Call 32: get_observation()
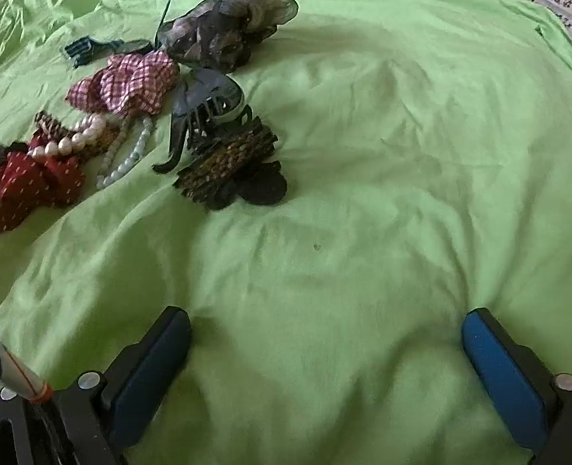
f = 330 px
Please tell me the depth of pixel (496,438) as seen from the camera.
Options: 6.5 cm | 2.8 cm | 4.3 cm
6.5 cm
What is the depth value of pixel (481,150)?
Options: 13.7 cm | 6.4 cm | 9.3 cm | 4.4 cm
13.7 cm
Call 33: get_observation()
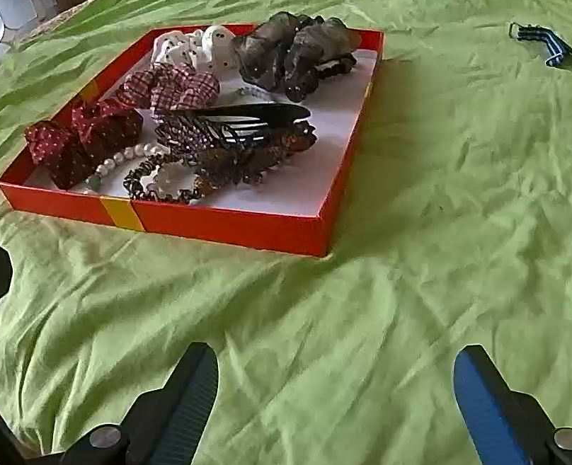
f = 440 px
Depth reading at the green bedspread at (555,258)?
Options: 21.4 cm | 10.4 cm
21.4 cm
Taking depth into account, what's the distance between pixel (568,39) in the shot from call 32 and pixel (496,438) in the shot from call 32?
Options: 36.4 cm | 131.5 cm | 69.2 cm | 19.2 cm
36.4 cm
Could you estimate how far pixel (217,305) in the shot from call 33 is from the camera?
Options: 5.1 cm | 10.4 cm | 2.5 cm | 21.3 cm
21.3 cm
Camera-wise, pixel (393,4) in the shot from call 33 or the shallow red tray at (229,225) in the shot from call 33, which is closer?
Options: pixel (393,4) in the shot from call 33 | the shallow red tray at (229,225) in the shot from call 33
the shallow red tray at (229,225) in the shot from call 33
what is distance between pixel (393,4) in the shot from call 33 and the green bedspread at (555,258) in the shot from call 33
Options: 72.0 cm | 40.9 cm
40.9 cm
